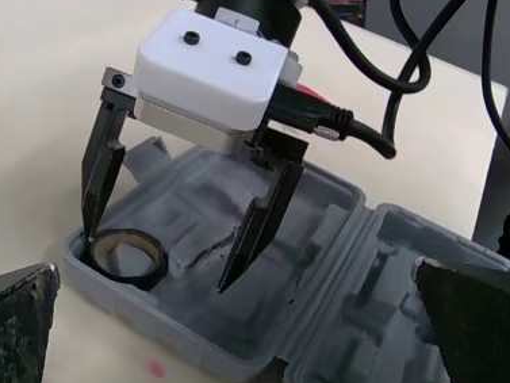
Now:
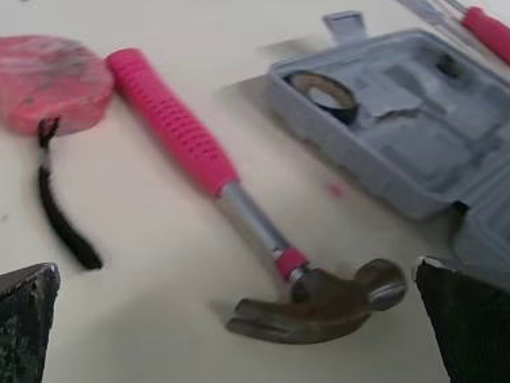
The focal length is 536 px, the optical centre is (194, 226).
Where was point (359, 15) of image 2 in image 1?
[158, 141]
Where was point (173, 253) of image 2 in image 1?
out of view
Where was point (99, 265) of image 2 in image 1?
out of view
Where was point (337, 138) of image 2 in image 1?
[145, 317]
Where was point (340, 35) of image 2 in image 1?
[140, 171]
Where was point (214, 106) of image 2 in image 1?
hidden
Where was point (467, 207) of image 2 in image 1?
[285, 363]
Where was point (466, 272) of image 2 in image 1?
on the gripper
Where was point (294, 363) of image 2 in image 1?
out of view
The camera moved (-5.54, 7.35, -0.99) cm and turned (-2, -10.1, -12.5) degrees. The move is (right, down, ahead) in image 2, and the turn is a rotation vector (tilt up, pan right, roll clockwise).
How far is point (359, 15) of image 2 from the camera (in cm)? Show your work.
In image 1: (158, 141)
Lens distortion: small
Corrected for the turn = (158, 141) rotated by (2, 10.1, 12.5) degrees = (274, 126)
Parallax in y = 126 − 15 = 111 px
Pixels from centre = 126 − 226 = -100 px
Depth = (focal length × move down − pixels from centre × move ahead) / parallax = (536 × 7.35 − (-100) × (-0.99)) / 111 = (3939.6 − 99) / 111 = 3840.6 / 111 = 34.6 cm
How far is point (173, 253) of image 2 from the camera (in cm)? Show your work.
In image 1: out of view, so can't triangulate
Depth by eye ≈ 19.1 cm
